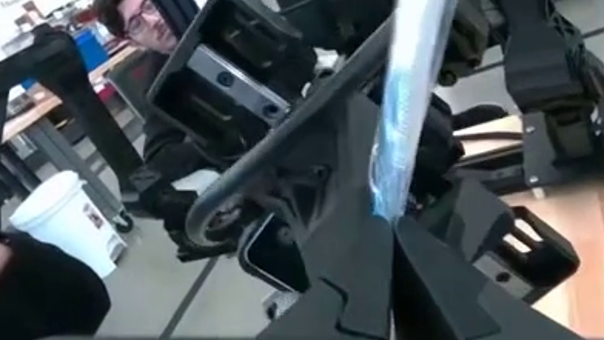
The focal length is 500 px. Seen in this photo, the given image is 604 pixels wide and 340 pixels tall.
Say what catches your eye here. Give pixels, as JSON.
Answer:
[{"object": "slim clear-wrapped brush", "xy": [418, 13]}, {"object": "person", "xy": [128, 13]}]

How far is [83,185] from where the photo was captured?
133.02 inches

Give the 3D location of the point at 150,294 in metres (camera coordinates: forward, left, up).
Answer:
(2.688, 0.780, -0.645)

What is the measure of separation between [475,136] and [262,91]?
23.01 inches

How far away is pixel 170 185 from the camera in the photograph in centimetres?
81.0

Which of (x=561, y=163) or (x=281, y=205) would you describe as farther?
(x=561, y=163)

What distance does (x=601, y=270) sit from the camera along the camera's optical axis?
0.435 metres

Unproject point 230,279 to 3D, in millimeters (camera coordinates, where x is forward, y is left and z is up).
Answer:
(2405, 330, -512)

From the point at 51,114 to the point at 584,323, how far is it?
146.65 inches

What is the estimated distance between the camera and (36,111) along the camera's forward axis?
3.362 meters

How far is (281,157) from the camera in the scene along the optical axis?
0.176 m

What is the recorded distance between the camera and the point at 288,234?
0.235 metres

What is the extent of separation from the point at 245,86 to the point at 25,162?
12.795 feet

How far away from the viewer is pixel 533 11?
17.74 inches

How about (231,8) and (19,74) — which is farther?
(19,74)

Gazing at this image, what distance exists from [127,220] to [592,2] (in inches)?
129.60

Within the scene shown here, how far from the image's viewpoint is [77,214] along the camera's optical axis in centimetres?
309.3
